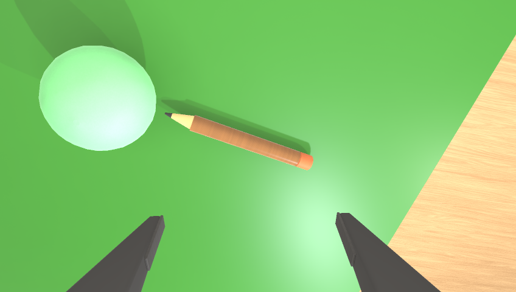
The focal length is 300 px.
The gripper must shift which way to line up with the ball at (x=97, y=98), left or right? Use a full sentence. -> For alignment with the ball at (x=97, y=98), the direction of travel is left.
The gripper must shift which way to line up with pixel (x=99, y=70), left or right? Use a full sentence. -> For alignment with pixel (x=99, y=70), the direction of travel is left.
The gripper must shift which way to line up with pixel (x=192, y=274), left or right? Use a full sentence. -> For alignment with pixel (x=192, y=274), the direction of travel is left.
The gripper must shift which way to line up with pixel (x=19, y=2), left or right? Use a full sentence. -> For alignment with pixel (x=19, y=2), the direction of travel is left.
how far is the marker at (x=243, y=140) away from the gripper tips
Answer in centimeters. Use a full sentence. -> Distance from the claw tips to the marker at (x=243, y=140) is estimated at 10.7 cm.
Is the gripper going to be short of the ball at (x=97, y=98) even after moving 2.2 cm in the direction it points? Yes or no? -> Yes
